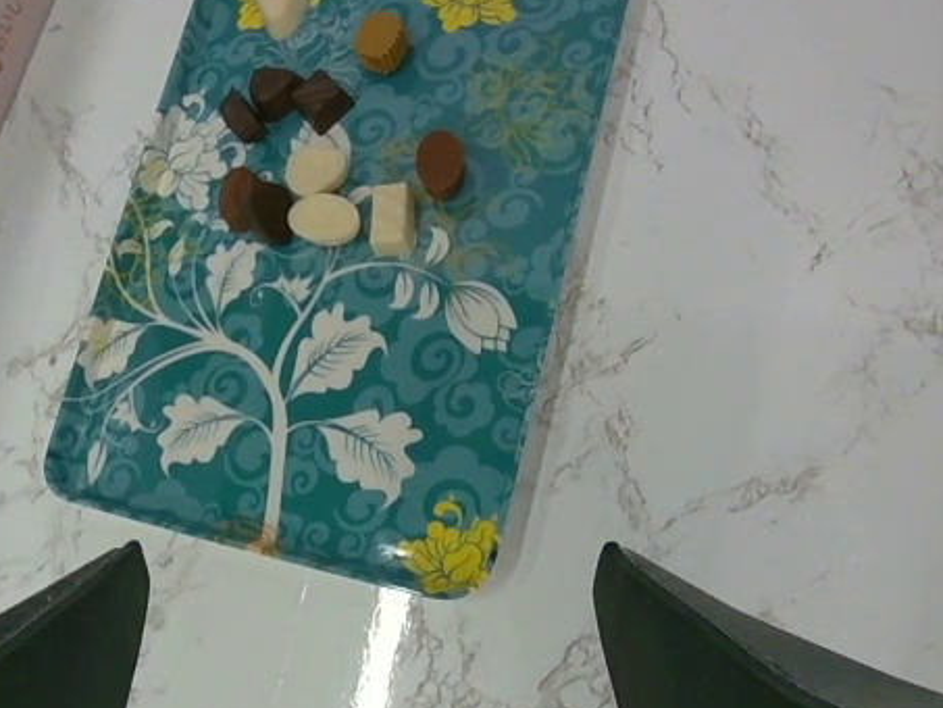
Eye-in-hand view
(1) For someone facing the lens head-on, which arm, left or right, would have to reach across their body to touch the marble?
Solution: Right
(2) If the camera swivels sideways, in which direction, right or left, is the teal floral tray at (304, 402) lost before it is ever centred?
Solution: Right
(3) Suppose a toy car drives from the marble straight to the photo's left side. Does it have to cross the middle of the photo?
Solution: Yes
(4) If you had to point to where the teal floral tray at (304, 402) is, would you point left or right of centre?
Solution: Left
